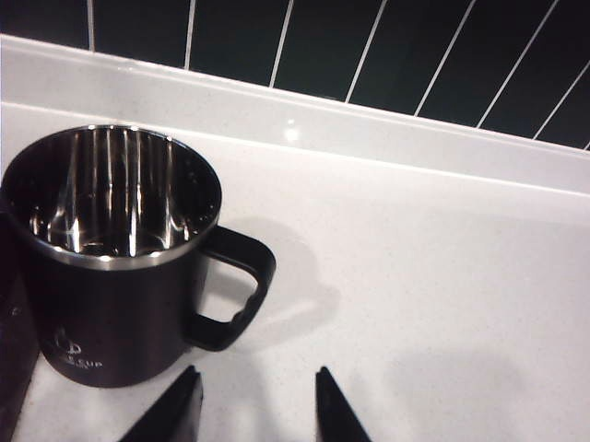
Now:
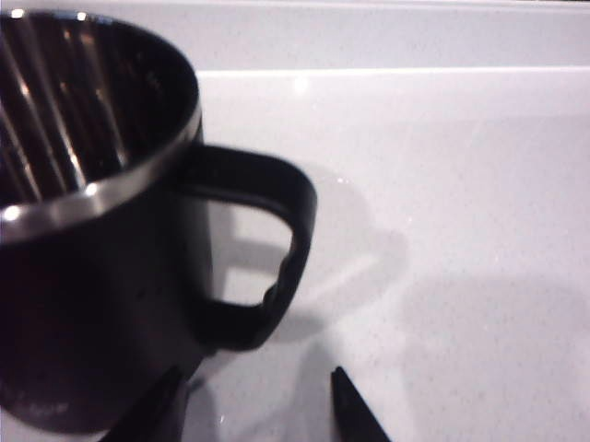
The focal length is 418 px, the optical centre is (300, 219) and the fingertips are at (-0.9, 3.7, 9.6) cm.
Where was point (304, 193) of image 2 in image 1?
[269, 262]
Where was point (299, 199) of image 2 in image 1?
[265, 265]
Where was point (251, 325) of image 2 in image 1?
[221, 332]
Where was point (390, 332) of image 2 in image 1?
[314, 358]
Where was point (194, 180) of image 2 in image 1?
[211, 248]
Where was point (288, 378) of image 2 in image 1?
[237, 376]
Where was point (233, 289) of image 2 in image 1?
[211, 308]
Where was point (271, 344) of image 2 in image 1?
[229, 350]
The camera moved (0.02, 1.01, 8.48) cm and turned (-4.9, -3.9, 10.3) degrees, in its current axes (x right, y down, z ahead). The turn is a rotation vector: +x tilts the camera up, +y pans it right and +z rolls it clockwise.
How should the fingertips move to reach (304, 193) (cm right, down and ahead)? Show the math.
In image 1: (269, 262)
Lens distortion: small
With the camera's turn undone = (269, 262) rotated by (4.9, 3.9, -10.3) degrees = (302, 228)
Shift in y = 228 - 193 = 35 px
Pixels from centre = 228 - 219 = 9 px
Depth = (focal length * move down - pixels from centre * move ahead) / shift = (418 * 1.01 - 9 * 8.48) / 35 = (422.18 - 76.32) / 35 = 345.86 / 35 = 9.9 cm
Right of the camera = (x - centre x) * depth / focal length = (304 - 300) * 9.9 / 418 = 0.1 cm
Down from the camera = (y - centre y) * depth / focal length = (193 - 219) * 9.9 / 418 = -0.6 cm
Offset = (right, down, depth) - fingertips = (0.1, -0.6, 9.9) - (-0.9, 3.7, 9.6) = (1.0, -4.3, 0.3) cm
Is that point where the fingertips would close? no
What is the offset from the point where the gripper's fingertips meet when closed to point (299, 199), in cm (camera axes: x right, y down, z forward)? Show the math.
In image 1: (265, 265)
Lens distortion: small
With the camera's turn undone = (265, 265) rotated by (4.9, 3.9, -10.3) degrees = (299, 232)
Shift in y = 232 - 199 = 33 px
Pixels from centre = 232 - 219 = 13 px
Depth = (focal length * move down - pixels from centre * move ahead) / shift = (418 * 1.01 - 13 * 8.48) / 33 = (422.18 - 110.24) / 33 = 311.94 / 33 = 9.5 cm
Right of the camera = (x - centre x) * depth / focal length = (299 - 300) * 9.5 / 418 = 0.0 cm
Down from the camera = (y - centre y) * depth / focal length = (199 - 219) * 9.5 / 418 = -0.5 cm
Offset = (right, down, depth) - fingertips = (0.0, -0.5, 9.5) - (-0.9, 3.7, 9.6) = (0.9, -4.2, -0.1) cm
Is that point where the fingertips would close? no
